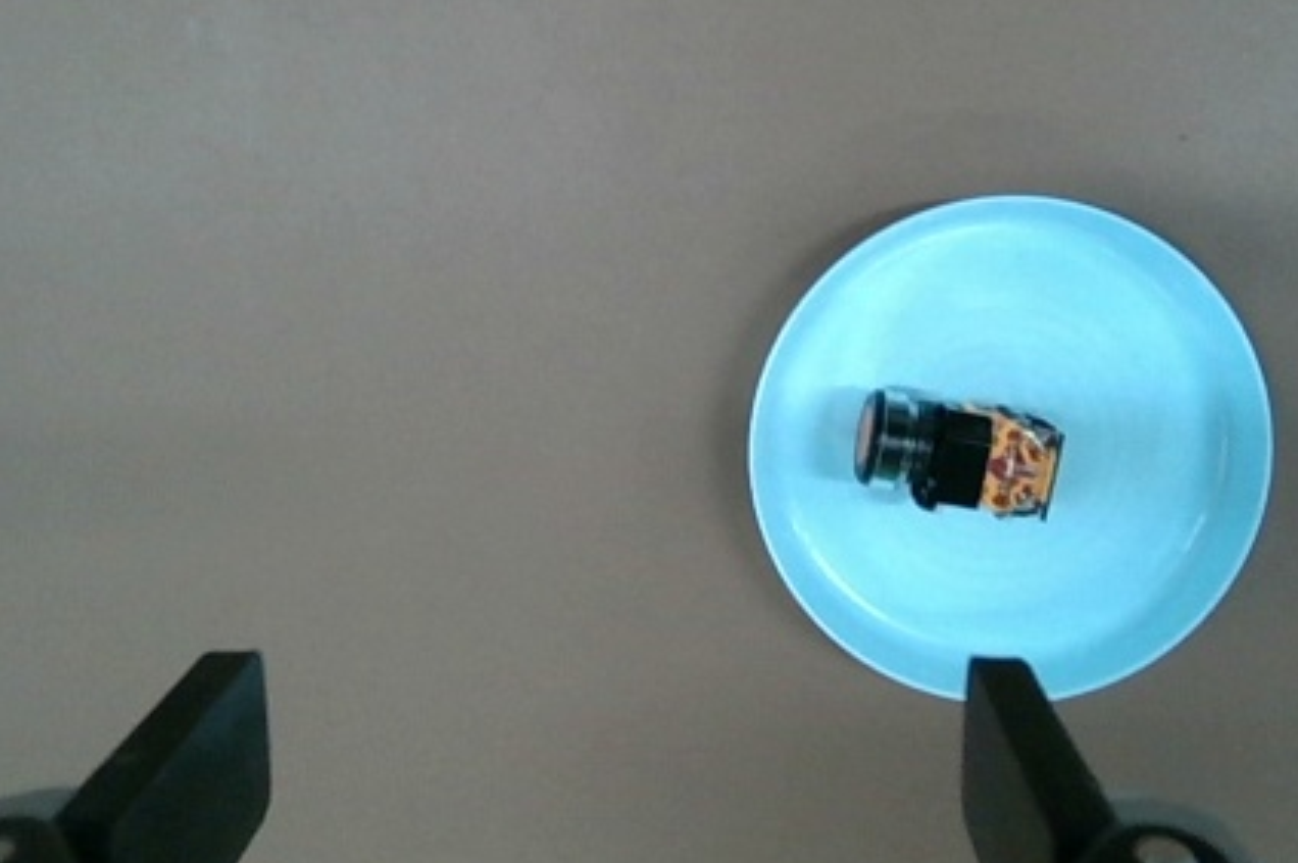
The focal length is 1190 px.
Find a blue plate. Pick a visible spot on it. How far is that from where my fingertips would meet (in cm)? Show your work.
Where the fingertips would meet: pixel (614, 721), depth ≈ 16.4 cm
Blue plate: pixel (1051, 307), depth ≈ 42.9 cm
Forward = object depth − fingertip depth = 42.9 − 16.4 = 26.5 cm
Right of the fingertips ≈ 14.1 cm
Down from the fingertips ≈ -5.0 cm
Total distance = √(forward² + right² + down²) = √(26.5² + 14.1² + (-5.0)²) = 30.4 cm
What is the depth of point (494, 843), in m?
0.465
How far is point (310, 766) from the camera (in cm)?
46.6
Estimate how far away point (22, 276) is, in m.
0.454
